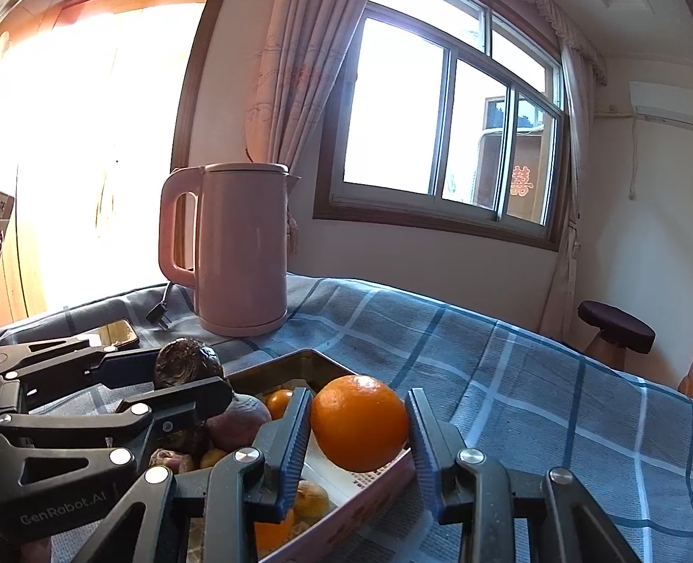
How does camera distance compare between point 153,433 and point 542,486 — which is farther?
point 153,433

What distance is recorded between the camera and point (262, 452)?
76 mm

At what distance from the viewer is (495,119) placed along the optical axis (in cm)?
150.1

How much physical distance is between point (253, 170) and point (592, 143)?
8.675 ft

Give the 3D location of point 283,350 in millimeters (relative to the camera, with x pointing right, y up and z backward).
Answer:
(-76, -82, -359)

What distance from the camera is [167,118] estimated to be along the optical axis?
868 mm

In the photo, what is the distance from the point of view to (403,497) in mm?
177

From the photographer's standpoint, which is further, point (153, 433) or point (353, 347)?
point (353, 347)

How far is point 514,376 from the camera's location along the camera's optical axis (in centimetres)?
30.1

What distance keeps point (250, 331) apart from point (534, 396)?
0.362 meters

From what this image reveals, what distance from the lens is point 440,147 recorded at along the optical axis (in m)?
1.366

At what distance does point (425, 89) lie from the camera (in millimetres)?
1279

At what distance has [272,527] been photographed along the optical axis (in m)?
0.124

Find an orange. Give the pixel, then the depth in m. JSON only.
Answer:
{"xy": [359, 424], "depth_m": 0.095}

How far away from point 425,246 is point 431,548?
136.3 centimetres

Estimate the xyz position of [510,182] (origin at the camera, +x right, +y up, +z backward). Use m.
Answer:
(0.966, 0.616, -1.601)

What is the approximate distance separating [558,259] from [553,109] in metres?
1.131
